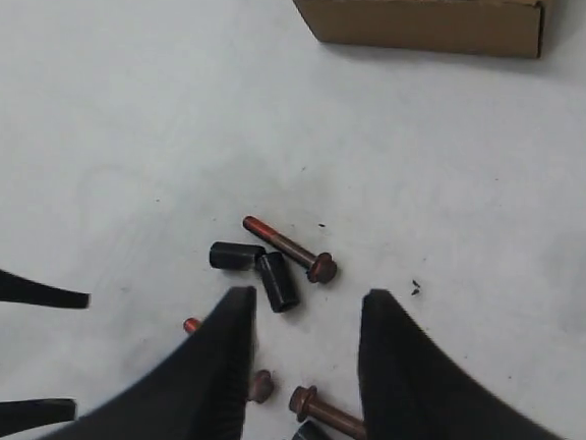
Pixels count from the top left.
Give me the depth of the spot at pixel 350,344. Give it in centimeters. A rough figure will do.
29

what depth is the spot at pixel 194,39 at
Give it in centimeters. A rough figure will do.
40

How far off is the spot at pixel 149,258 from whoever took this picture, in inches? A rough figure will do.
14

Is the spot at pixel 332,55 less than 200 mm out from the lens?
no

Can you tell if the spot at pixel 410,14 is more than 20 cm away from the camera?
yes

